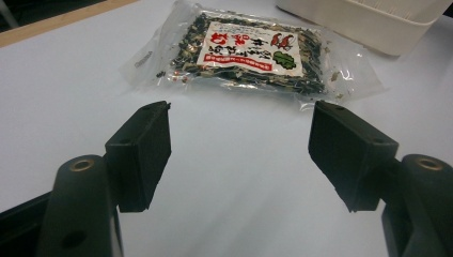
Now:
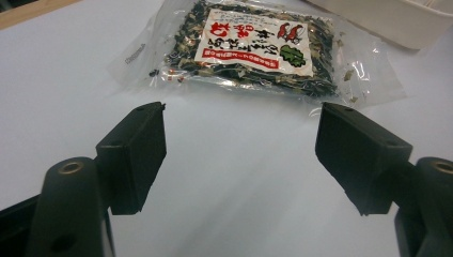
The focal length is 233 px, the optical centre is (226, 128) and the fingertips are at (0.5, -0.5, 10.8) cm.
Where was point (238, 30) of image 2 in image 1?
[236, 39]
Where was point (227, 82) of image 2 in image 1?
[226, 82]
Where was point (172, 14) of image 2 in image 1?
[176, 26]
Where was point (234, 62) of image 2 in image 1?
[232, 65]
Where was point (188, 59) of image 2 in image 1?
[191, 63]
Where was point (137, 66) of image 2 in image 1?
[145, 69]
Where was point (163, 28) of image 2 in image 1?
[169, 37]
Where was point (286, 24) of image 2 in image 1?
[279, 34]
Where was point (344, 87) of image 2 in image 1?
[331, 86]
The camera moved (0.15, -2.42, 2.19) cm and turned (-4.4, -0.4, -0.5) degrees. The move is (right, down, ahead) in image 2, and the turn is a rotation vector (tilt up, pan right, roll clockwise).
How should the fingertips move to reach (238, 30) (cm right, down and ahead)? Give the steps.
In image 1: (236, 39)
Lens distortion: small
Without the rotation = (236, 39) rotated by (4.4, 0.4, 0.5) degrees = (239, 18)
Shift in y = 18 - 30 = -12 px
Pixels from centre = 18 - 128 = -110 px
Depth = (focal length * move down - pixels from centre * move ahead) / shift = (233 * (-2.42) - (-110) * 2.19) / (-12) = (-563.86 - (-240.9)) / (-12) = -322.96 / (-12) = 26.9 cm
Right of the camera = (x - centre x) * depth / focal length = (238 - 226) * 26.9 / 233 = 1.4 cm
Down from the camera = (y - centre y) * depth / focal length = (30 - 128) * 26.9 / 233 = -11.3 cm
From the fingertips = (right, down, depth) - fingertips = (1.4, -11.3, 26.9) - (0.5, -0.5, 10.8) = (0.9, -10.8, 16.1) cm
Between the fingers? no
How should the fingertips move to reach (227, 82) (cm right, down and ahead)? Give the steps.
In image 1: (226, 82)
Lens distortion: small
Without the rotation = (226, 82) rotated by (4.4, 0.4, 0.5) degrees = (228, 63)
Shift in y = 63 - 82 = -19 px
Pixels from centre = 63 - 128 = -65 px
Depth = (focal length * move down - pixels from centre * move ahead) / shift = (233 * (-2.42) - (-65) * 2.19) / (-19) = (-563.86 - (-142.35)) / (-19) = -421.51 / (-19) = 22.2 cm
Right of the camera = (x - centre x) * depth / focal length = (227 - 226) * 22.2 / 233 = 0.1 cm
Down from the camera = (y - centre y) * depth / focal length = (82 - 128) * 22.2 / 233 = -4.4 cm
From the fingertips = (right, down, depth) - fingertips = (0.1, -4.4, 22.2) - (0.5, -0.5, 10.8) = (-0.4, -3.9, 11.4) cm
Between the fingers? no
